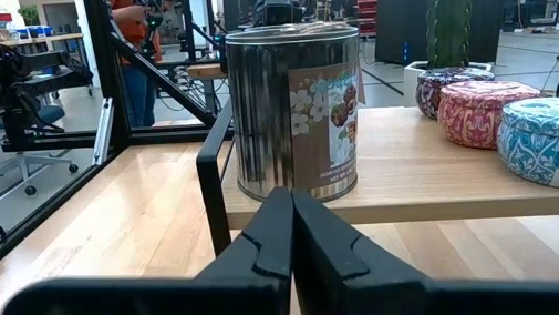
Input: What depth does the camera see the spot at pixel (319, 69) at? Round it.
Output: 17 centimetres
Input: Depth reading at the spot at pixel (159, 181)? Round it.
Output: 59 centimetres
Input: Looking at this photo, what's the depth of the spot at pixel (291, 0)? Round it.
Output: 57 centimetres
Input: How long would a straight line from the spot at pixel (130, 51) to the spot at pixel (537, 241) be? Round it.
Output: 71 centimetres
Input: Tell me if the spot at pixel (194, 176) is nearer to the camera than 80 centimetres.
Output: yes
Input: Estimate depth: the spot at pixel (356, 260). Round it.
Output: 7 centimetres
